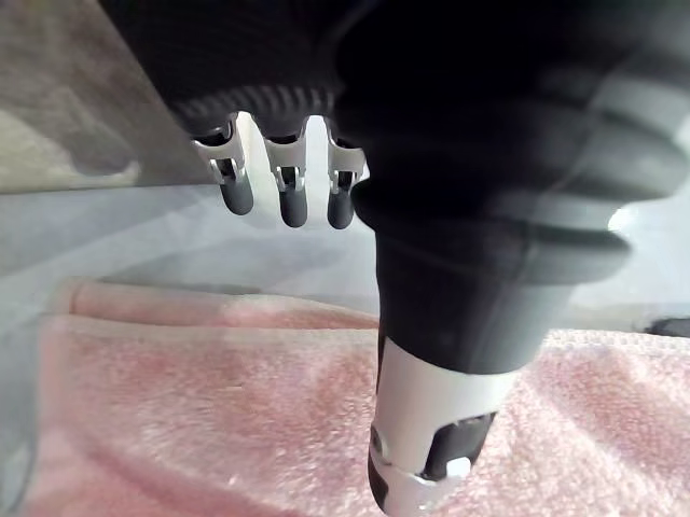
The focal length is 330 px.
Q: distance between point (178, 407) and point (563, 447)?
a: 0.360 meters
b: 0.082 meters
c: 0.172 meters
c
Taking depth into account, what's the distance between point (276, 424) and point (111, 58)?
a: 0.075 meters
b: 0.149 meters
b
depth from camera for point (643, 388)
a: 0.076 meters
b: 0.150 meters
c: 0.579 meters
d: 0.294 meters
b
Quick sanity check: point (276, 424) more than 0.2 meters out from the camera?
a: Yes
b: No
b
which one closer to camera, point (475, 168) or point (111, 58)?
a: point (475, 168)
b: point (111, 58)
a
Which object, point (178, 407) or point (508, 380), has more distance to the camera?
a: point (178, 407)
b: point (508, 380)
a
